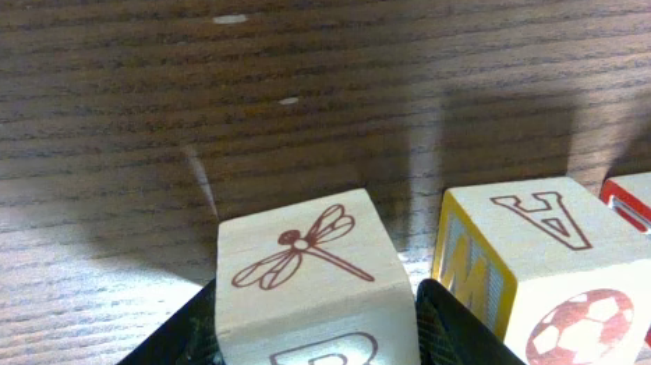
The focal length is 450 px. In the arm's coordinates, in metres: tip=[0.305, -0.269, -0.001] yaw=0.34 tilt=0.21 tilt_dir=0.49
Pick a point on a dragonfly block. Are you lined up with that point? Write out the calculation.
Dragonfly block: pixel (317, 329)
Spot straight below the gripper: (321, 301)
Error right in the image ≈ -0.005 m
Error up in the image ≈ 0.015 m (measured in the arm's xy plane; from this camera angle, the point appears below the landing spot)
Image right, in the arm's axes = (cos(yaw), sin(yaw)) = (cos(0.34), sin(0.34)) = (0.943, 0.333)
Image up, in the arm's axes = (-sin(yaw), cos(yaw)) = (-0.333, 0.943)
Move = error right × image right + error up × image up = -0.005 × (0.943, 0.333) + 0.015 × (-0.333, 0.943) = (-0.010, 0.012) m
Target = tip + move = (0.305, -0.269) + (-0.010, 0.012) = (0.295, -0.257) m
Distance to move = √((-0.010)² + 0.012²) = 0.016 m
Lined up (within 0.02 m)? 0.016 < 0.02, so yes
